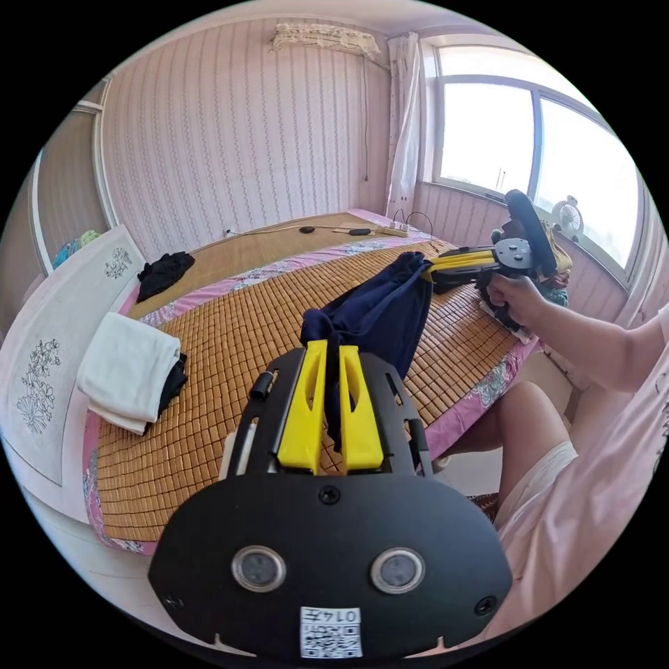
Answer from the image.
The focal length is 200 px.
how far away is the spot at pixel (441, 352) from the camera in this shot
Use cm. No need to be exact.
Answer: Its depth is about 63cm.
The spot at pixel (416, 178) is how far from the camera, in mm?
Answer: The camera is 1835mm from the spot at pixel (416, 178).
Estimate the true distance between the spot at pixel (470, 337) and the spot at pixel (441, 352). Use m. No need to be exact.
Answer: Roughly 0.17m.
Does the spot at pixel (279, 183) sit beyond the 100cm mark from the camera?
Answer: yes
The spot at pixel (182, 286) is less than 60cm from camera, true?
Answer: no
